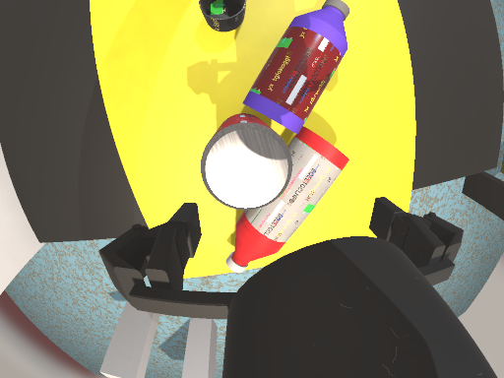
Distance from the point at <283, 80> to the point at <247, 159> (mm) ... 90
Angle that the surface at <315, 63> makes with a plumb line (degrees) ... 82
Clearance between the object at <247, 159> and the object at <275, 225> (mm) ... 10
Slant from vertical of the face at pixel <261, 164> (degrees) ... 90
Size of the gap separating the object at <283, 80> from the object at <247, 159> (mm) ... 6
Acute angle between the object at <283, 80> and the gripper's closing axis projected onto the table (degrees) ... 60
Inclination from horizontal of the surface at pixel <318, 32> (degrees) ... 13
